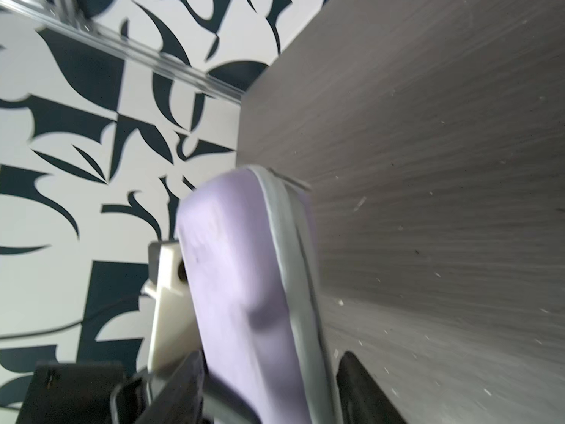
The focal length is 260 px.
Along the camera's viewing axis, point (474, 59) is 0.23 m out.
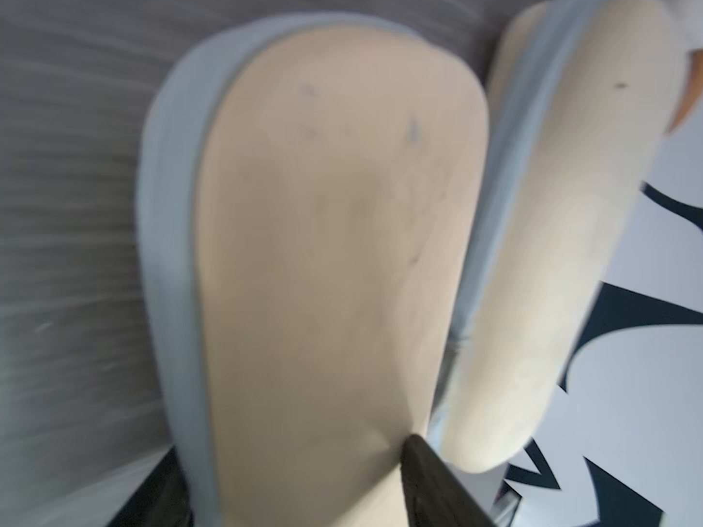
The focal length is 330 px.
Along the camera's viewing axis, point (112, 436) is 0.08 m out.
